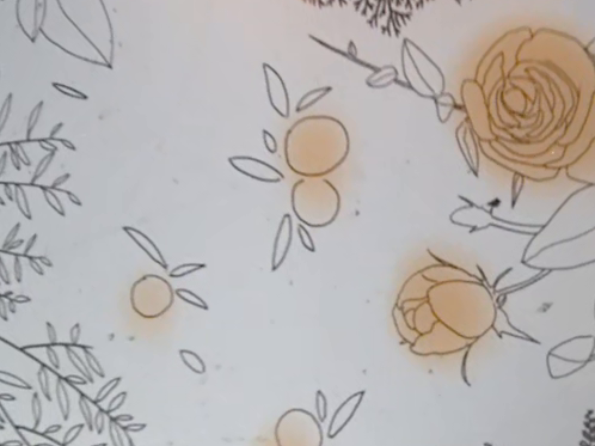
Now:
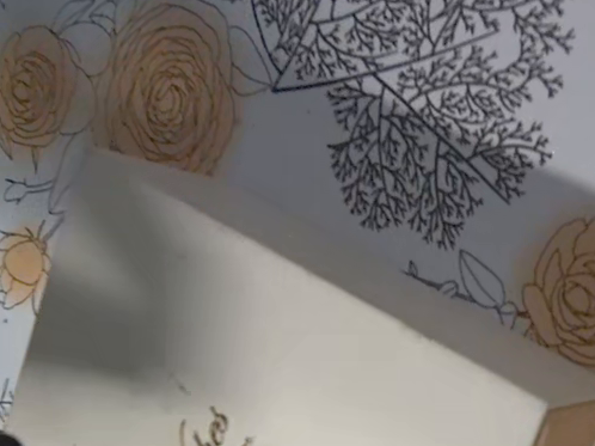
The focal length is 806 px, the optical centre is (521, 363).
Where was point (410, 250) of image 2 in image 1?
[351, 31]
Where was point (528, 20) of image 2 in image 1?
out of view
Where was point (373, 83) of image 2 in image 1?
out of view
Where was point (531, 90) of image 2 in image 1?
out of view
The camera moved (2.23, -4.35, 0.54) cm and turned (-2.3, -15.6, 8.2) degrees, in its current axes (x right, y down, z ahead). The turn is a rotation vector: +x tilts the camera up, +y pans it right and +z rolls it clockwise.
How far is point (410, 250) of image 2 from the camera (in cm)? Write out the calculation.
Match in image 1: (351, 31)
Lens distortion: small, but non-square pixels can throw off triangulation
Depth by eye: about 15.1 cm
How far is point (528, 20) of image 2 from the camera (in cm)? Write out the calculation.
Match in image 1: out of view, so can't triangulate
Depth by eye: about 14.1 cm
